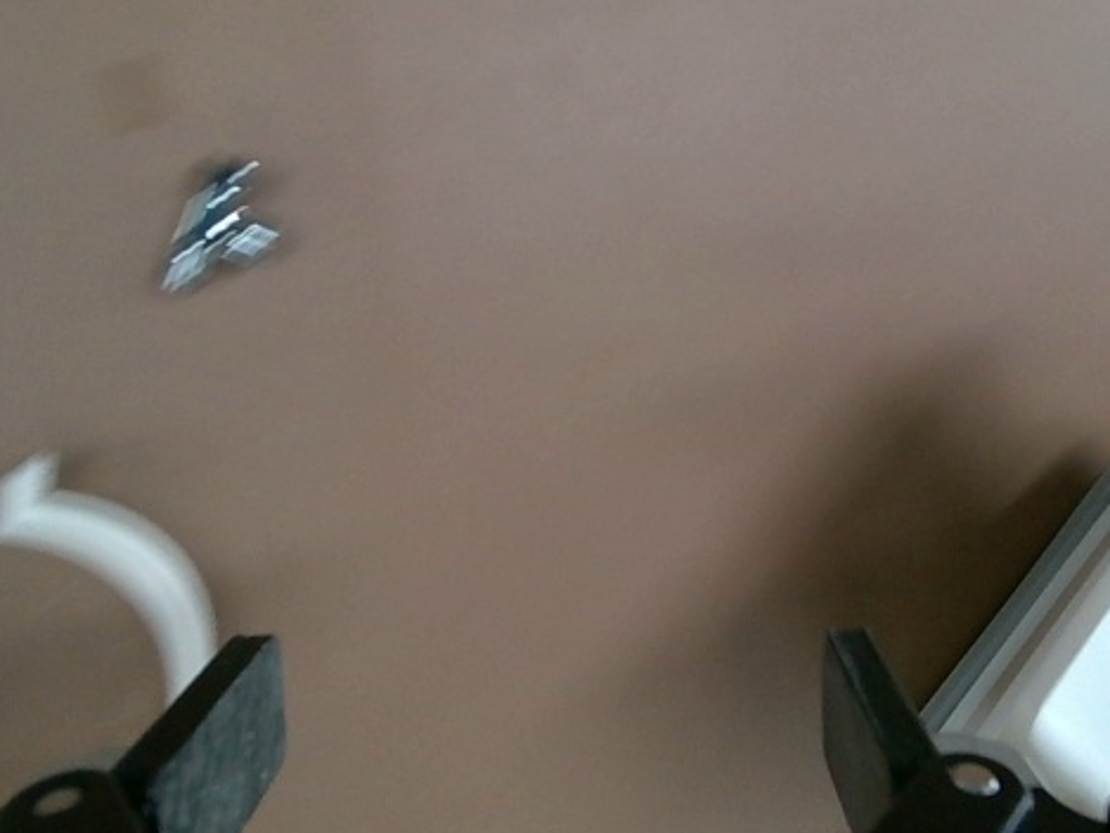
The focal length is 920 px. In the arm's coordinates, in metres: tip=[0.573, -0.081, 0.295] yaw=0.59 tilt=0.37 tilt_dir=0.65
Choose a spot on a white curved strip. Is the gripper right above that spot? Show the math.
White curved strip: pixel (84, 531)
Where the gripper would land: (367, 396)
Error right in the image: about -0.125 m
Error up in the image: about -0.051 m
Image right, in the arm's axes = (cos(yaw), sin(yaw)) = (cos(0.59), sin(0.59)) = (0.831, 0.556)
Image up, in the arm's axes = (-sin(yaw), cos(yaw)) = (-0.556, 0.831)
Move = error right * image right + error up * image up = -0.125 * (0.831, 0.556) + (-0.051) * (-0.556, 0.831) = (-0.076, -0.112) m
New position = tip + move = (0.573, -0.081) + (-0.076, -0.112) = (0.497, -0.193) m
Length of the move = sqrt((-0.076)^2 + (-0.112)^2) = 0.135 m
Lined up (within 0.02 m)? 0.135 >= 0.02, so no
